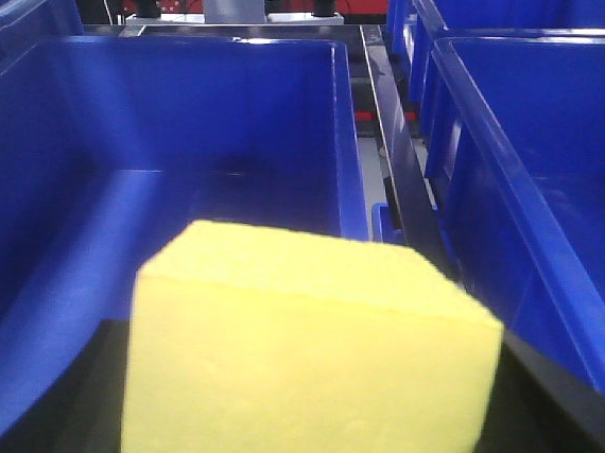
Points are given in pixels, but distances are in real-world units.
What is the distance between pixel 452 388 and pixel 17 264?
0.539 meters

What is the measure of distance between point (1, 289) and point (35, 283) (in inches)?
1.15

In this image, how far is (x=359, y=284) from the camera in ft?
0.270

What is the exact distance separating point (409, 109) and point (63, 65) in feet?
1.547

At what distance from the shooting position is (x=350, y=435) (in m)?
0.080

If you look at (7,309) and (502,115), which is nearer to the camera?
(7,309)

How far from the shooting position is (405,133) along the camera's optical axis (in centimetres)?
71.7

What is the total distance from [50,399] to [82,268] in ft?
1.601

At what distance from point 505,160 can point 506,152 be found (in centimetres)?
1.2

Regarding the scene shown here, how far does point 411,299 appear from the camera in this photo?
0.260 ft

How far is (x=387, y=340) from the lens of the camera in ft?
0.248

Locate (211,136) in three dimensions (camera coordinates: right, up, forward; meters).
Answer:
(-0.112, 0.112, 0.645)

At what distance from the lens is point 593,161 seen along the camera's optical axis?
0.658 meters

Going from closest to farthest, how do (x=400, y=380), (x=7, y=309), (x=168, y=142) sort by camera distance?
(x=400, y=380) → (x=7, y=309) → (x=168, y=142)

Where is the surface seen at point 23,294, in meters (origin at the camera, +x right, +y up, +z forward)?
(-0.266, -0.065, 0.504)

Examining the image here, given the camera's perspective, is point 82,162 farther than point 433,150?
Yes

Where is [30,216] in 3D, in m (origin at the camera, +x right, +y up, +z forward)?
(-0.288, 0.010, 0.555)

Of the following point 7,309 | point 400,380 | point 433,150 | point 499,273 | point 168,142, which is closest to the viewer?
point 400,380

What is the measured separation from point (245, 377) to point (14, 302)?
496 millimetres

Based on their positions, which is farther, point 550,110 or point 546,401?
point 550,110

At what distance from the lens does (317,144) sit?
2.120ft

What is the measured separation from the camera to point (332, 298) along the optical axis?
0.075m

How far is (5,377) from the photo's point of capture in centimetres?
43.3
